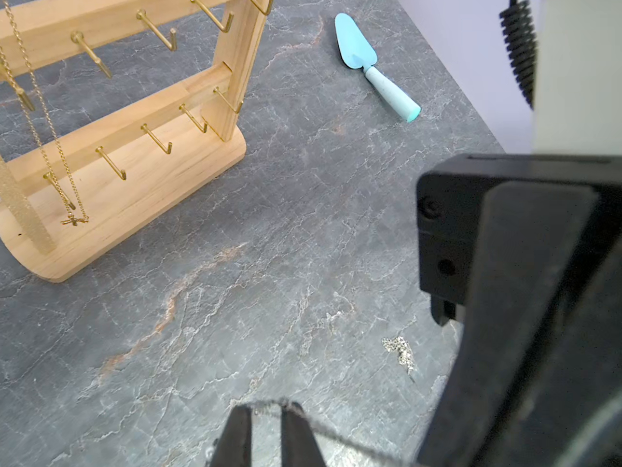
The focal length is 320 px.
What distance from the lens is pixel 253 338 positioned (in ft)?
1.009

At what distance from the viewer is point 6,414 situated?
20.5cm

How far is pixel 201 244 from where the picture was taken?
32.0 cm

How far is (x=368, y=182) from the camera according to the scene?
455 millimetres

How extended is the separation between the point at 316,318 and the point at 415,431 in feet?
0.464

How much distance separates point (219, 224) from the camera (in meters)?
0.338

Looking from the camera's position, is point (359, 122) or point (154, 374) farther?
point (359, 122)

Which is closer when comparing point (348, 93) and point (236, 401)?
point (236, 401)

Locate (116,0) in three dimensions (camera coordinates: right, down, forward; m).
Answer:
(-0.105, -0.117, 0.162)

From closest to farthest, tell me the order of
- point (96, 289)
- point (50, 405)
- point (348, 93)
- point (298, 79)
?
point (50, 405) < point (96, 289) < point (298, 79) < point (348, 93)

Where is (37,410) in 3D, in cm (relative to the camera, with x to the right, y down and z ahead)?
(-20.6, 12.5, 21.4)

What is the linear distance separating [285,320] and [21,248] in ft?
0.799

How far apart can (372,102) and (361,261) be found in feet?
0.837

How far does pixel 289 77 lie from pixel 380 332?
1.125ft

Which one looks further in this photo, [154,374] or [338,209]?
[338,209]

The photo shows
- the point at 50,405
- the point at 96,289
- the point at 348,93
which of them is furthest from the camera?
the point at 348,93

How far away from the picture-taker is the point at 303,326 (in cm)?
33.5

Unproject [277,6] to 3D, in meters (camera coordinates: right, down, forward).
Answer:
(-0.057, -0.341, 0.524)

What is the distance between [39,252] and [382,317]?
0.343 m

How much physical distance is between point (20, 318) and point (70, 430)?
0.093m

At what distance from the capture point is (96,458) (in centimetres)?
22.1

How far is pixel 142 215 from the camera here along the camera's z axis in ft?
0.963

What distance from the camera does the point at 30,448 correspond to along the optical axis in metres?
0.205
